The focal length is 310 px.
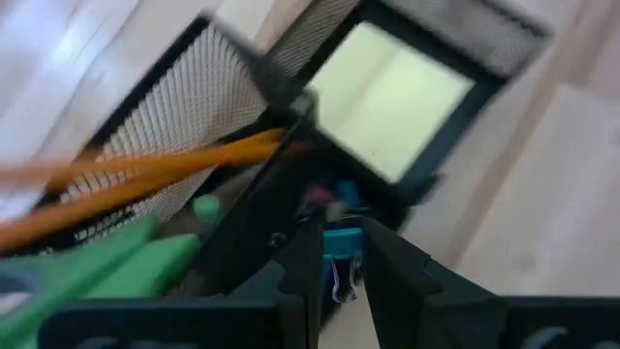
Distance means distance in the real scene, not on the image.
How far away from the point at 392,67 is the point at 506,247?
5.23 inches

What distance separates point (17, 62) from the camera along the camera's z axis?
0.232 m

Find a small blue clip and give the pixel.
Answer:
(341, 254)

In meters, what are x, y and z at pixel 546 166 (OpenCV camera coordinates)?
(0.145, -0.007, 0.192)

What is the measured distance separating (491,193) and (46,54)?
32.7cm

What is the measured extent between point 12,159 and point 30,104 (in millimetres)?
42

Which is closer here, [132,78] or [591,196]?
[591,196]

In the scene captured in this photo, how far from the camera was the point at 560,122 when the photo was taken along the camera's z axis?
19.6 cm

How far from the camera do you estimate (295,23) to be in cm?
21.8

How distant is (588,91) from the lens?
0.198 m

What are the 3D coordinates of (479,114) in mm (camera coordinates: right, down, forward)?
(105, -40, 197)

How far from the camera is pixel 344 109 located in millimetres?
205

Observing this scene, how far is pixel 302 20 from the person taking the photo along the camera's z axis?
0.709 ft

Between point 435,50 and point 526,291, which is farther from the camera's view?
point 435,50

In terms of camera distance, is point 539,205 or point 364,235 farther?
point 539,205

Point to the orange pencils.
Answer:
(145, 179)

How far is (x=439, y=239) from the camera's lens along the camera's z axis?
19.0cm

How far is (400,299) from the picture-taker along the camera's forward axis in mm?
66

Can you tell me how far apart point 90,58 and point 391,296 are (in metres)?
0.266
